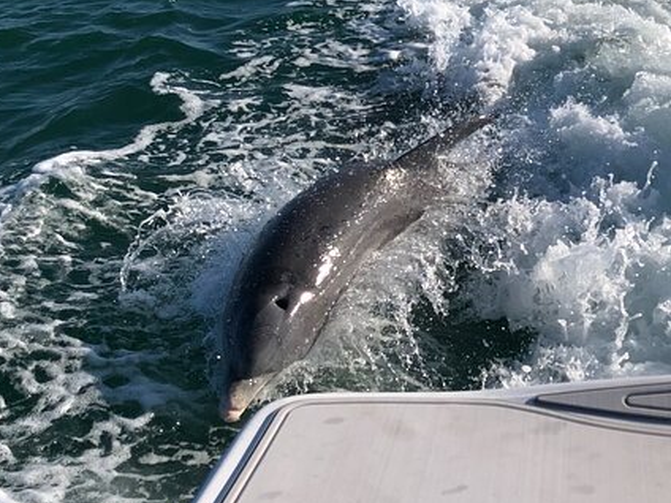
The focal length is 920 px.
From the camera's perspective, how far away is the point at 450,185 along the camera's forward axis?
9.09 meters

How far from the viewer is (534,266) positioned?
776cm

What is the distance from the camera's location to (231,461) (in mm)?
3705

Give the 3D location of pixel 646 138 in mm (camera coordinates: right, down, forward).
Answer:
(3151, -1145, 9133)

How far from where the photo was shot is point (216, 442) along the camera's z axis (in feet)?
21.7

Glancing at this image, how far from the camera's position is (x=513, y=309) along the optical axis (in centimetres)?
758

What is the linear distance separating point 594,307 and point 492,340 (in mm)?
867

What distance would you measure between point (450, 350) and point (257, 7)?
8.17m

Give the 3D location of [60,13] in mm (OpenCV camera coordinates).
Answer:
(-4017, -3495, 13654)

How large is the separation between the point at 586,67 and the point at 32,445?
7.53 metres

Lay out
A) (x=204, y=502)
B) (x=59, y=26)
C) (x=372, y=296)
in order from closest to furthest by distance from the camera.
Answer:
1. (x=204, y=502)
2. (x=372, y=296)
3. (x=59, y=26)

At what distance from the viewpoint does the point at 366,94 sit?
1122 cm

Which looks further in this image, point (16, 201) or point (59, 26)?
point (59, 26)

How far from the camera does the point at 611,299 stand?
7.30 m

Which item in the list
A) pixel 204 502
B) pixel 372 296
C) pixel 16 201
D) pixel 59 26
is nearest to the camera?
pixel 204 502

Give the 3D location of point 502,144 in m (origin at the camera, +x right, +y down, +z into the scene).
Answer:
(1.80, -1.15, 9.82)

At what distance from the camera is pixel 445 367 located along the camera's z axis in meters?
7.13

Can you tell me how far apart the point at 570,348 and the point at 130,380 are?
3421 mm

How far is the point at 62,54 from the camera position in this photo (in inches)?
497

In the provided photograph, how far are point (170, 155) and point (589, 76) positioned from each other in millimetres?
4934

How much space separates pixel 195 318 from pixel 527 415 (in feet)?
14.7

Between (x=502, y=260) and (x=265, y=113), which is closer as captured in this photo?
(x=502, y=260)

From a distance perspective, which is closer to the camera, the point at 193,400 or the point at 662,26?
the point at 193,400
